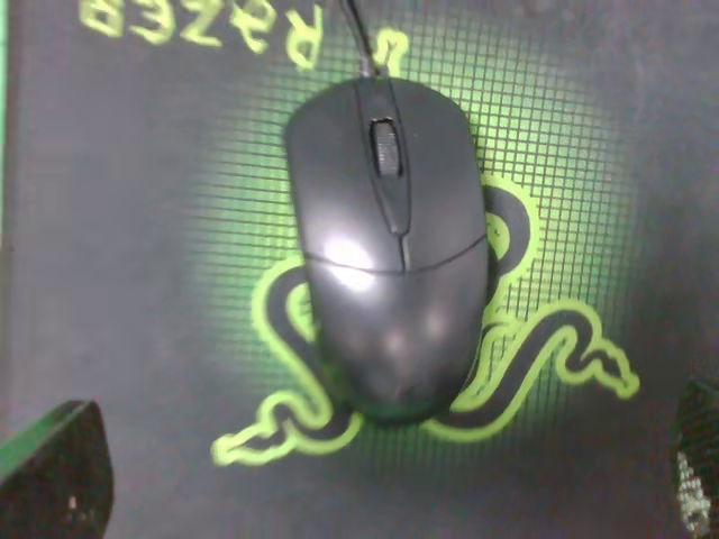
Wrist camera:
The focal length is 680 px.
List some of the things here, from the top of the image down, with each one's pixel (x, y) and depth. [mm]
black computer mouse: [387, 192]; 202 mm
black green mouse pad: [157, 272]; 224 mm

